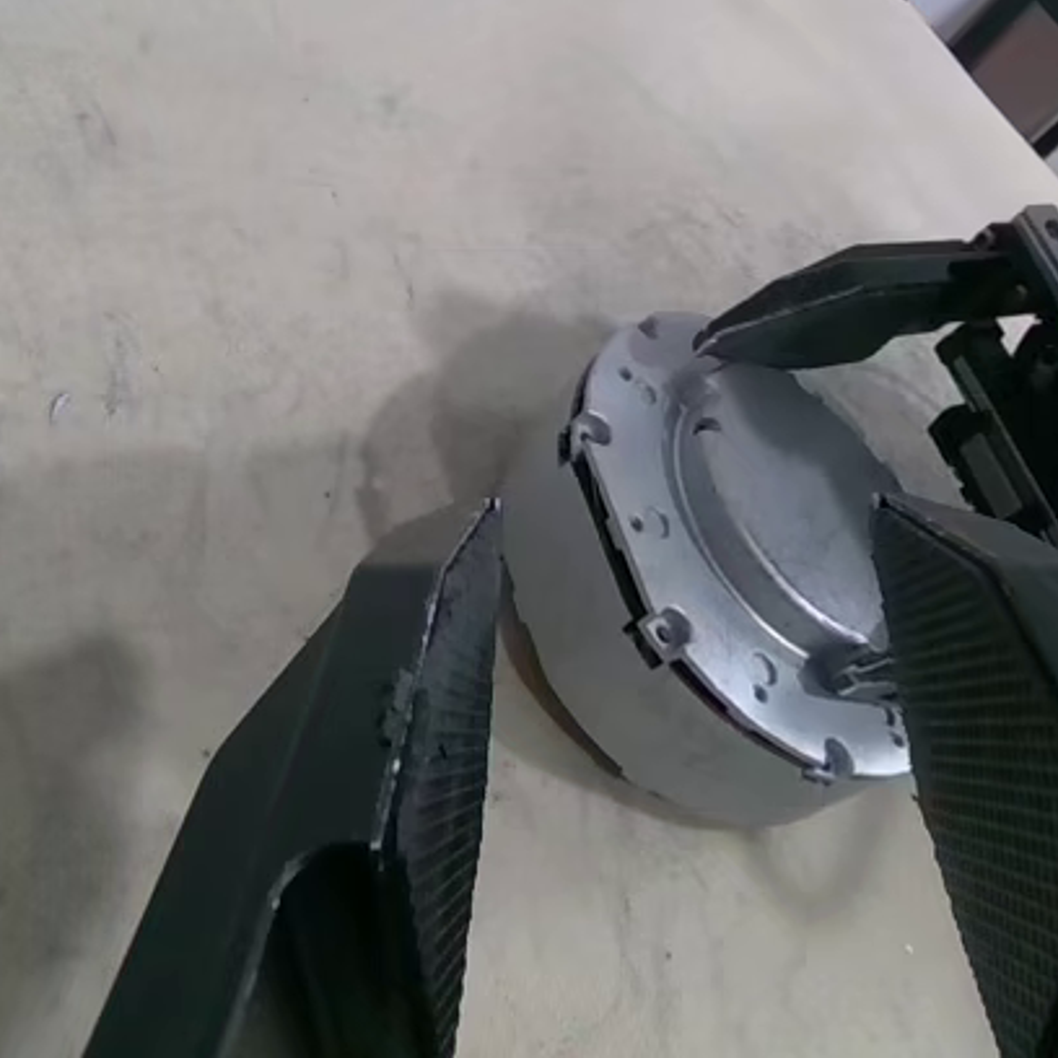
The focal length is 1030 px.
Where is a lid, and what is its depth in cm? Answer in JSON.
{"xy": [766, 525], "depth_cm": 16.4}
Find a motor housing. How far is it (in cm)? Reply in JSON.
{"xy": [605, 709], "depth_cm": 15.8}
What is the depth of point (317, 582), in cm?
15.6
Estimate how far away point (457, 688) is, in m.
0.08
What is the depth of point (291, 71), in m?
0.23
